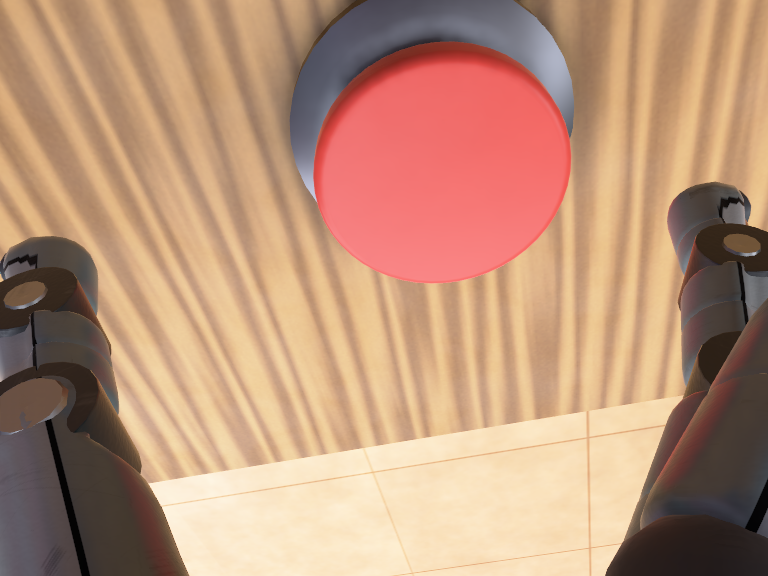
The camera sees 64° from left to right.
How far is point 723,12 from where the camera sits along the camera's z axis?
22.8 centimetres

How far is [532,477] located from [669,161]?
1662 mm

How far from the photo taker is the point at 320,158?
0.207 m

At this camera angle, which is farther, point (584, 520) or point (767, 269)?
point (584, 520)

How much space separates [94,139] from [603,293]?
0.801 feet

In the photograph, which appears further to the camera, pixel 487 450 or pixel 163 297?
pixel 487 450

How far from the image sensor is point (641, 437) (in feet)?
5.530

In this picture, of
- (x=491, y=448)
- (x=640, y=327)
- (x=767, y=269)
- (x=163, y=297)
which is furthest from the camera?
(x=491, y=448)

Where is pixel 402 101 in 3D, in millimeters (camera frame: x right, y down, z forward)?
(6, -59, 195)

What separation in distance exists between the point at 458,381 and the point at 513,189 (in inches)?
6.23

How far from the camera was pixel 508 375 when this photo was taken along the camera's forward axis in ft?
1.136

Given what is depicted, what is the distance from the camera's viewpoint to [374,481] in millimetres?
1770

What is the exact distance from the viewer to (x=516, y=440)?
1675 mm

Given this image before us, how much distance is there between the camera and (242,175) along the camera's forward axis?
26.3 cm

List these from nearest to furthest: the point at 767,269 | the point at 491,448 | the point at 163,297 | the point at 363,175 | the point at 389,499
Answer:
the point at 767,269 < the point at 363,175 < the point at 163,297 < the point at 491,448 < the point at 389,499

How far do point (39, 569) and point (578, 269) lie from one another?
273 millimetres

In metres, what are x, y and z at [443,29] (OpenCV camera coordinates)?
(0.021, -0.090, 0.216)

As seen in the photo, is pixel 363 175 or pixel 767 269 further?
pixel 363 175

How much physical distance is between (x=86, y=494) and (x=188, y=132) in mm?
204

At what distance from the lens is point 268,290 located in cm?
30.2

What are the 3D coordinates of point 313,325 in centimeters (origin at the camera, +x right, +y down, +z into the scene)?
(-3.6, 1.9, 31.8)

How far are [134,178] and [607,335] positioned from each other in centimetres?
24.6

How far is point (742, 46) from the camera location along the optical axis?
23.6 cm
